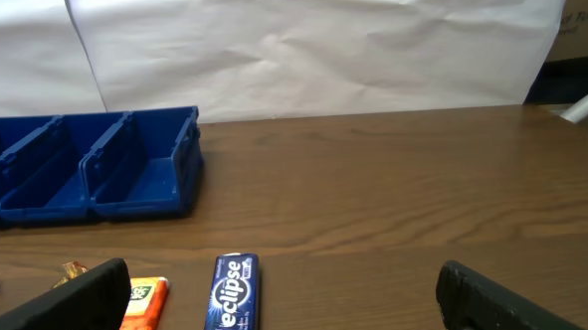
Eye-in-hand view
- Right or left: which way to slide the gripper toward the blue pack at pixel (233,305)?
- The answer is left.
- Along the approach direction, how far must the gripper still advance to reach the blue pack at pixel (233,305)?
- Approximately 3.7 in.
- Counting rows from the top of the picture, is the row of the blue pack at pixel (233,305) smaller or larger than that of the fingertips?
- The row number is larger for the blue pack at pixel (233,305).
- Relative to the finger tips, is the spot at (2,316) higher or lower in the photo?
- In the photo, the spot at (2,316) appears lower than the finger tips.
